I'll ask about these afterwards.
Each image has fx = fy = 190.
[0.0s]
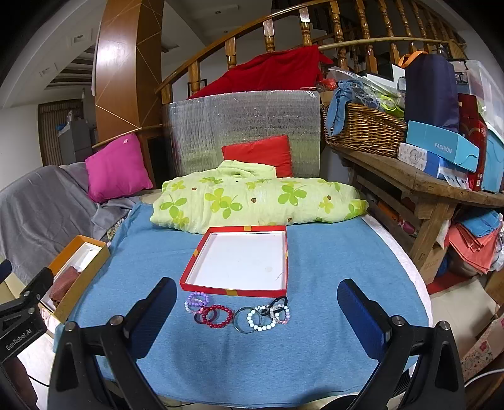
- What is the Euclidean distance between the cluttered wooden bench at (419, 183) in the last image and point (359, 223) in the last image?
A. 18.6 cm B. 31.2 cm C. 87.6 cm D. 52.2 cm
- B.
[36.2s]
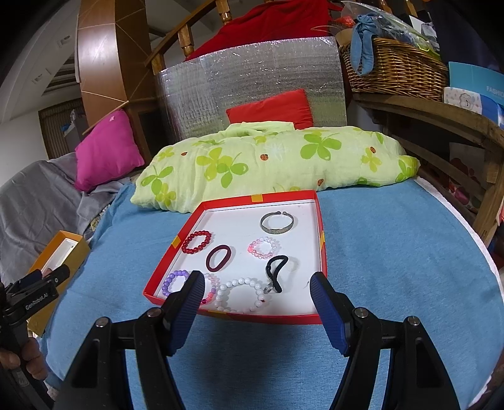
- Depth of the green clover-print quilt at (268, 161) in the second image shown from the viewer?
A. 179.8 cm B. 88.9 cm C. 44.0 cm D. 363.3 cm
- C.
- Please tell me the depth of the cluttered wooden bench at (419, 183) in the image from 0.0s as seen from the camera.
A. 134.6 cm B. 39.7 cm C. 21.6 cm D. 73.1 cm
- B.
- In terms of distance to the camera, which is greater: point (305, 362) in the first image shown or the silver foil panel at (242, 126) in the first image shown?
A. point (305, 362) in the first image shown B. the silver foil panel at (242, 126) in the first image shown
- B.
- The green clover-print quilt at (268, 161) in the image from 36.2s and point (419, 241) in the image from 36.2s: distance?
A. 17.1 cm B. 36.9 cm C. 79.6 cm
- B.
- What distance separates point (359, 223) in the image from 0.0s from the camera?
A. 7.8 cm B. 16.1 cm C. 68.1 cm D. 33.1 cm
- C.
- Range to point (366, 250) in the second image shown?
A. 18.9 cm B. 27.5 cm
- B.
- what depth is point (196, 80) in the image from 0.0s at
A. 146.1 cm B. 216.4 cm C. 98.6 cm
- C.
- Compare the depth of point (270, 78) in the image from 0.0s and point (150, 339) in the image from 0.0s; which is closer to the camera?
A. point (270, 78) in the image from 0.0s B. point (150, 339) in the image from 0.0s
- B.
